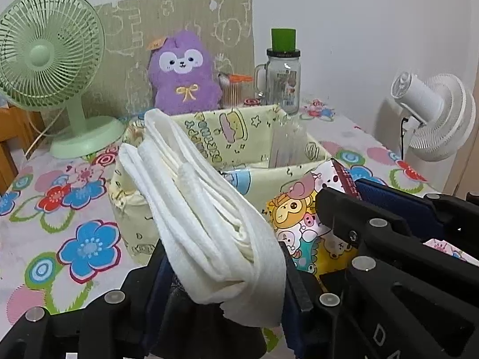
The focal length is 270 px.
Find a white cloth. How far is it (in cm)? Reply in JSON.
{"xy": [222, 250], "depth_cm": 7.4}
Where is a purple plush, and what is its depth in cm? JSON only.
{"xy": [180, 68], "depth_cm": 51.9}
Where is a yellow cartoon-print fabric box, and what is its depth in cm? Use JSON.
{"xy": [233, 140], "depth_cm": 35.5}
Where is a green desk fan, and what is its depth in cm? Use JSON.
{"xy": [47, 42], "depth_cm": 32.4}
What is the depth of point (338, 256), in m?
0.121
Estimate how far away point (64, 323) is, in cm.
6.4
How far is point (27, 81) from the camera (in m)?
0.345
